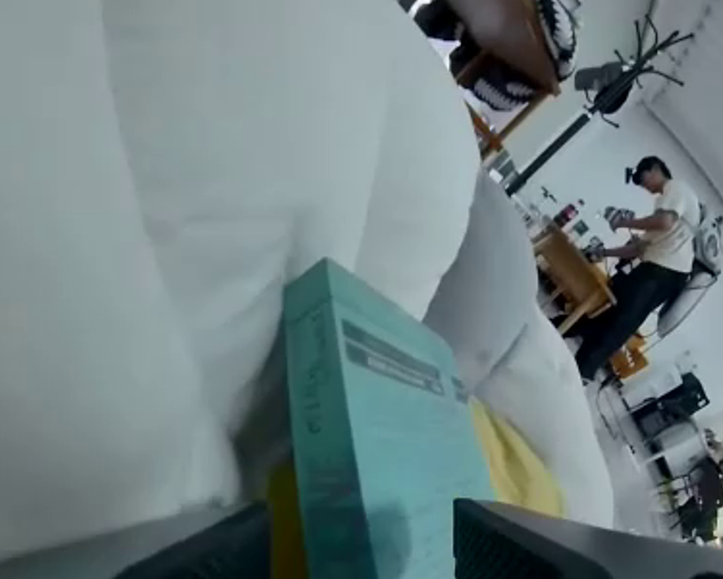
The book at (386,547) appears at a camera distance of 8.2 cm.
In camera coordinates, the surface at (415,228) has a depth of 28.2 cm.
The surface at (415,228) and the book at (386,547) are 25.6 cm apart.
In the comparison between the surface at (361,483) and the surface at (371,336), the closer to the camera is the surface at (361,483).
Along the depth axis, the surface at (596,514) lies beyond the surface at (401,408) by 10.8 cm.
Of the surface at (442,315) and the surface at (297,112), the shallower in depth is the surface at (297,112).
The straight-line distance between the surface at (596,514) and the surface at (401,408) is 39.4 cm.
